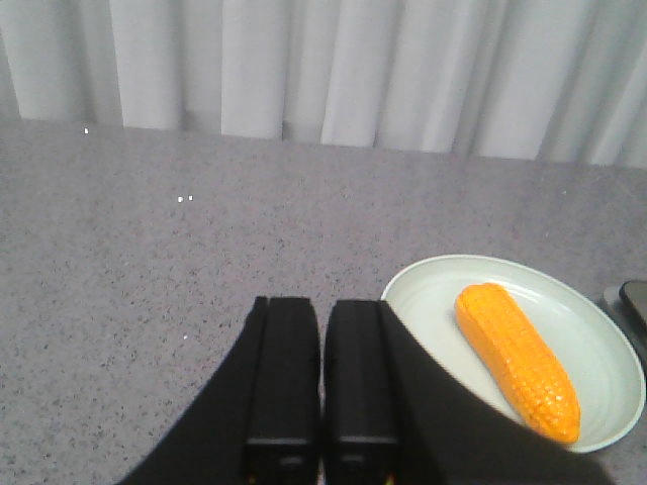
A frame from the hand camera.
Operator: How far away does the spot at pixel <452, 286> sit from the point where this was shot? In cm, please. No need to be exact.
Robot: It's about 45 centimeters away.
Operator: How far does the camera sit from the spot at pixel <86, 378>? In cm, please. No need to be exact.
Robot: That's 35 centimeters.
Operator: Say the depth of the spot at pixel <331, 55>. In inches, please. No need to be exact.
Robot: Maybe 26 inches.
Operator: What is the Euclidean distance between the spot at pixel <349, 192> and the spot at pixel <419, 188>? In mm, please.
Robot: Around 92 millimeters, point to point.
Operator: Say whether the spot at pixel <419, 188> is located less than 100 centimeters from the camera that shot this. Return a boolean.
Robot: true
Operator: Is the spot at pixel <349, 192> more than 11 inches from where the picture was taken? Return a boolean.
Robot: true
